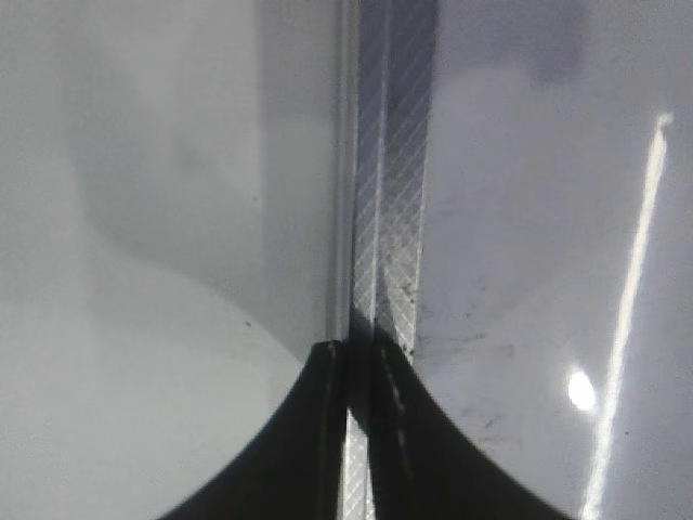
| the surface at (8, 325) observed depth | 10.9 cm. |
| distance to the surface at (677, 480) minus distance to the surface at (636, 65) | 4.6 cm. |
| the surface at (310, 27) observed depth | 10.1 cm. |
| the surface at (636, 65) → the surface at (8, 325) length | 13.7 cm. |
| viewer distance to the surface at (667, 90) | 11.1 cm. |
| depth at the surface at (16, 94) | 9.5 cm. |
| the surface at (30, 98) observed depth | 9.6 cm. |
